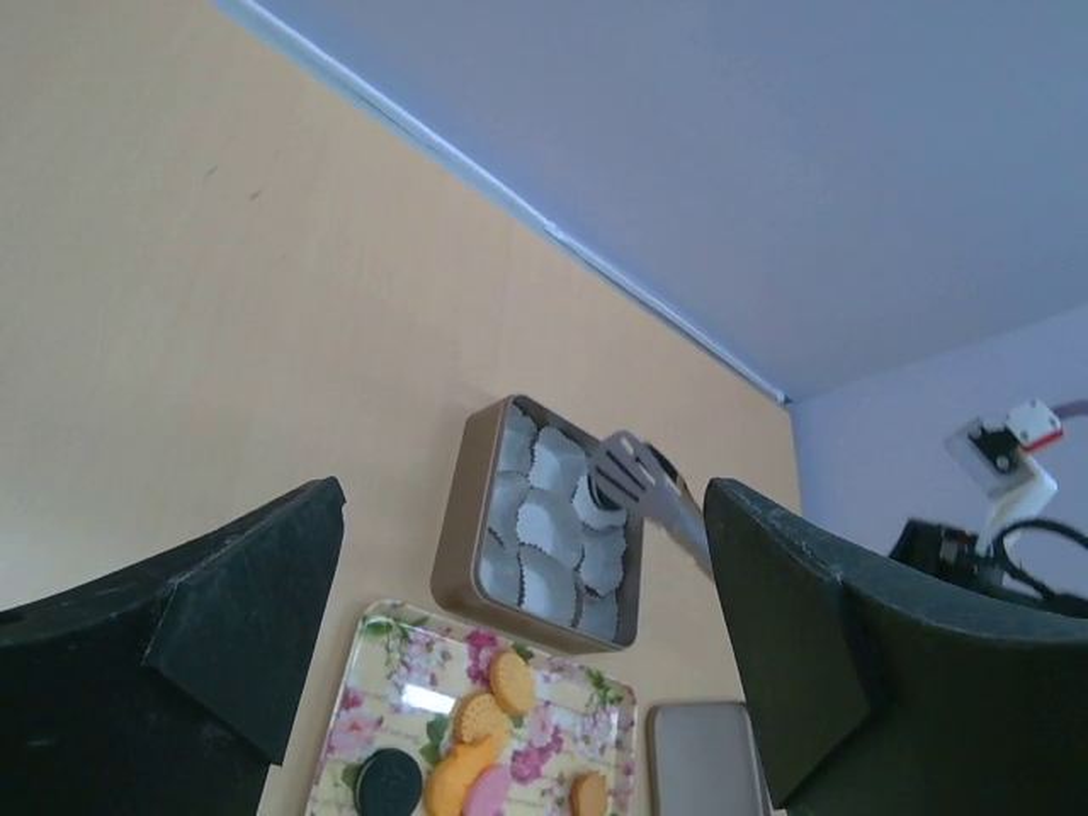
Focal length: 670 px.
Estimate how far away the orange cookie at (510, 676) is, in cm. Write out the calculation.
Real size ≈ 4.8 cm
Edge pixels: (506, 651), (518, 714)
Size in the image = √((518 - 506)² + (714 - 651)²) = 64 px
Distance from the camera = focal length × real size / size in the image = 670 × 4.8 / 64 = 50.2 cm
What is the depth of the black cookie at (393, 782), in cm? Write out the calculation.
Real size ≈ 4.5 cm
Edge pixels: (357, 782), (422, 782)
Size in the image = 422 - 357 = 65 px
Distance from the camera = focal length × real size / size in the image = 670 × 4.5 / 65 = 46.4 cm
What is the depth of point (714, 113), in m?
0.648
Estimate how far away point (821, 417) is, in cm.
106.8
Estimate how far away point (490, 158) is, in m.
0.727
